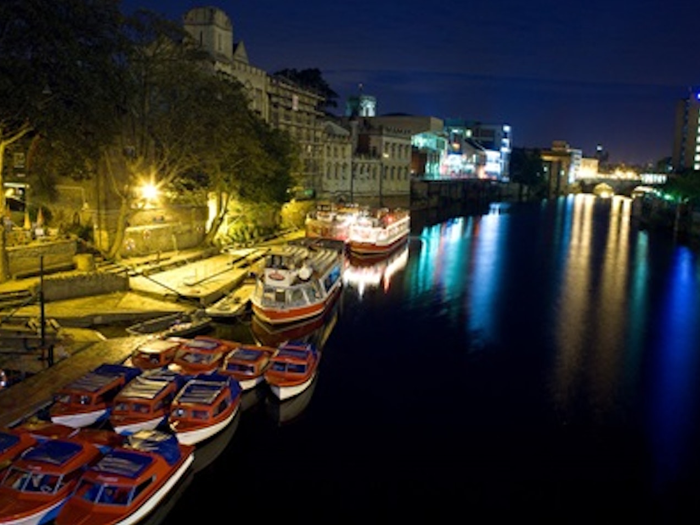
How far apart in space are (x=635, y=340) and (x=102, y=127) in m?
34.8

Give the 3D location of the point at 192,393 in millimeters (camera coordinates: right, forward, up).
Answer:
(-5794, 22555, -4829)

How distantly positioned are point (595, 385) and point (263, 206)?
36896 millimetres

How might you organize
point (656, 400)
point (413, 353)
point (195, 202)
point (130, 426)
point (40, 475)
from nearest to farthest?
point (40, 475)
point (130, 426)
point (656, 400)
point (413, 353)
point (195, 202)

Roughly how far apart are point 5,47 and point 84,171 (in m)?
9.67

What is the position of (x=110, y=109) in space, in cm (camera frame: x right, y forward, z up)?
(-1385, 3528, 887)

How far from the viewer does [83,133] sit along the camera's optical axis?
34380 millimetres

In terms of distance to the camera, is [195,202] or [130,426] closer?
[130,426]

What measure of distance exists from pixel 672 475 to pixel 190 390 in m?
18.1

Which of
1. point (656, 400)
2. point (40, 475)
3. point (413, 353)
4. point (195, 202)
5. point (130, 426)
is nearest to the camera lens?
point (40, 475)

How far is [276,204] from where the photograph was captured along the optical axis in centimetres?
6256

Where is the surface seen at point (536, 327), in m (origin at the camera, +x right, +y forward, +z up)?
(12.51, 41.46, -4.33)

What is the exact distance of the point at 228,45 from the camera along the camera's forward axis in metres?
67.4

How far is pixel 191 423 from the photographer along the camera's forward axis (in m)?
21.4

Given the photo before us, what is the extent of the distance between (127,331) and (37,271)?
32.2 ft

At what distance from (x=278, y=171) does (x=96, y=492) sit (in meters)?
45.0

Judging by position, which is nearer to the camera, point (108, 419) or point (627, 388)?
point (108, 419)

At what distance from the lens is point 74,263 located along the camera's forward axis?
39024mm

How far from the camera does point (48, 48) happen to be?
30579 millimetres

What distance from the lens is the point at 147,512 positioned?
17.9 m

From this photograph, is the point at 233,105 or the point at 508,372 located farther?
the point at 233,105

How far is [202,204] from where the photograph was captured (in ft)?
177

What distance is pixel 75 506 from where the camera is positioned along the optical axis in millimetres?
16695
